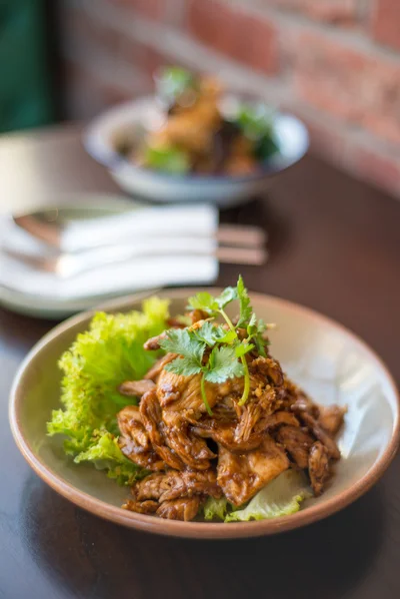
The photo places the coriander leaf at 243,303 at a depth of twenty-five inches.
The distance from the camera to pixel 394,118 is forty-five inches.
The coriander leaf at 243,303 and the curly green lettuce at 101,385 are four inches apart.
The distance between the camera and the cilantro sprig comes out to twenty-four inches.
Of the two, the background bowl at 185,184 and the curly green lettuce at 101,385, the farther is the background bowl.
Given pixel 176,435 and pixel 88,320, the farther one from the lens is pixel 88,320.
